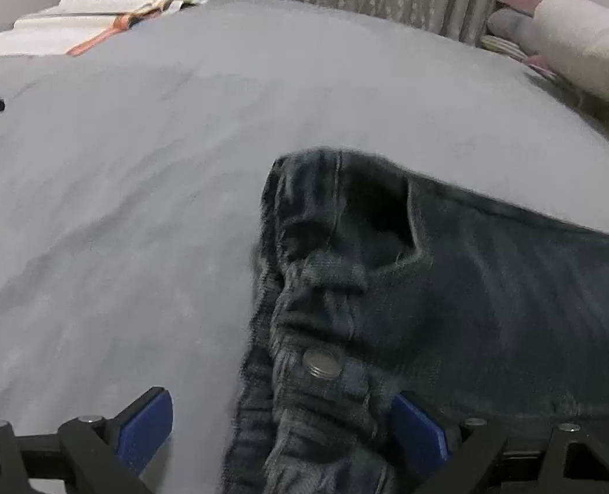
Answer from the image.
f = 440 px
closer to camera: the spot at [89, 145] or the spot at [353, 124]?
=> spot at [89, 145]
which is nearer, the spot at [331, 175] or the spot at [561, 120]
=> spot at [331, 175]
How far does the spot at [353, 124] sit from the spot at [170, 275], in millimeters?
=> 288
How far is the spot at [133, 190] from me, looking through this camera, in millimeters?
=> 290
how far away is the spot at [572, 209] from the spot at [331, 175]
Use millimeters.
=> 329
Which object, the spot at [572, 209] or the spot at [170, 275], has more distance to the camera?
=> spot at [572, 209]
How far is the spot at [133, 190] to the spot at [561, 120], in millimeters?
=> 852
